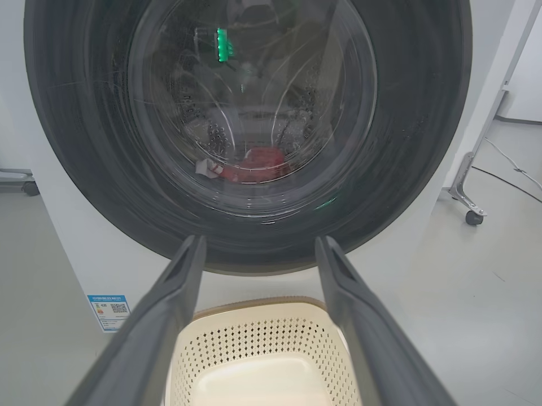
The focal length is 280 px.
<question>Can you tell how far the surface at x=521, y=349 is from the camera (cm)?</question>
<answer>57.5 cm</answer>
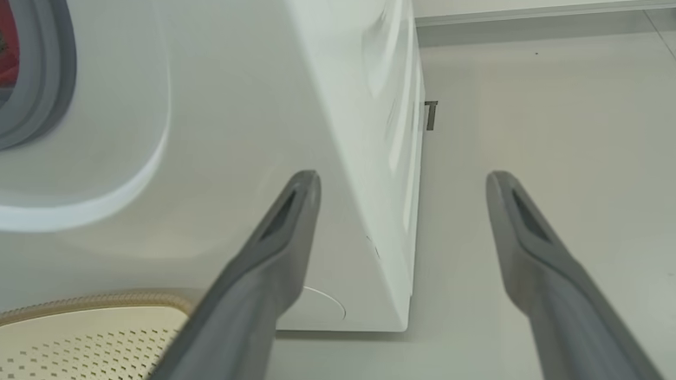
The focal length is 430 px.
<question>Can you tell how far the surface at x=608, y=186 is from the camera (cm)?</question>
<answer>53.2 cm</answer>
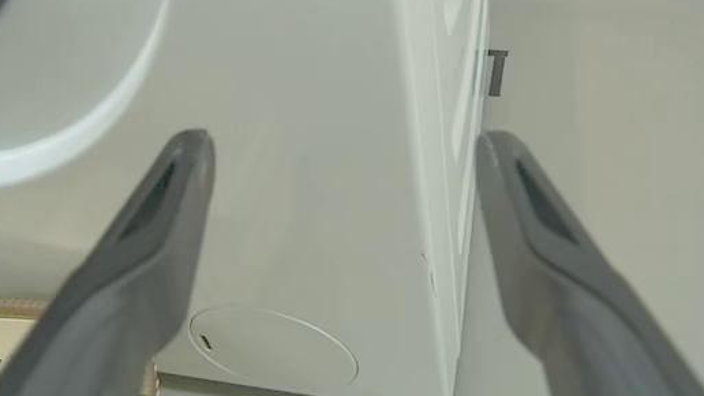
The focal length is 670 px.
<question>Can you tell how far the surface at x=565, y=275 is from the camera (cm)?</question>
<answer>9.1 cm</answer>
